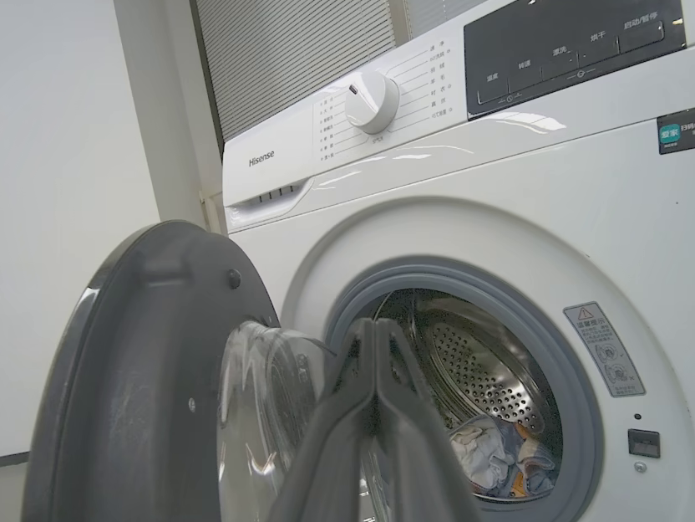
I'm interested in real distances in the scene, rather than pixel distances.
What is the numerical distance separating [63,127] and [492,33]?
1.254 metres

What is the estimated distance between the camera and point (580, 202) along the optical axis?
28.4 centimetres

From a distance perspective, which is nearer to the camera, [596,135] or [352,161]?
[596,135]

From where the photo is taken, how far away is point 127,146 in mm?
1185

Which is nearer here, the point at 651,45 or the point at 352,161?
the point at 651,45

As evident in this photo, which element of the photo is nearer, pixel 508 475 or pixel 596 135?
pixel 596 135

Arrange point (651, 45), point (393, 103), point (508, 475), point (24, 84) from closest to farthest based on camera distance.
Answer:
point (651, 45), point (393, 103), point (508, 475), point (24, 84)

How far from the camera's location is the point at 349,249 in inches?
17.58

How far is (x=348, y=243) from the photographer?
0.444 meters

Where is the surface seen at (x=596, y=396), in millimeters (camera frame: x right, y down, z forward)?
(199, 108, 314)

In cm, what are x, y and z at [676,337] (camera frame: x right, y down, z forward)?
(22.0, 5.1, 26.0)

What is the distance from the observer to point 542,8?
0.290 meters

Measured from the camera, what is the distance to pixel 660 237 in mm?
257

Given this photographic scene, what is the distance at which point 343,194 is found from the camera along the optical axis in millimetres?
417

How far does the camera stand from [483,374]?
0.655m

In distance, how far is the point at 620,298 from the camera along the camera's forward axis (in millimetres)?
287

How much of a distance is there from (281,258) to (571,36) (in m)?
0.358

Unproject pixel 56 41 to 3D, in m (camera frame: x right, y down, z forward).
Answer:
(-0.805, -0.607, 1.123)

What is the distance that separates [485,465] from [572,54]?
18.04 inches

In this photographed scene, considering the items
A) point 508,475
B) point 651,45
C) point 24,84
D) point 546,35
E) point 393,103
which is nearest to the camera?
point 651,45

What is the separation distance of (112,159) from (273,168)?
3.031ft

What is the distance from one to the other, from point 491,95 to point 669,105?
0.120m

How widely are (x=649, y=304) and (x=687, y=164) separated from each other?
0.094 m
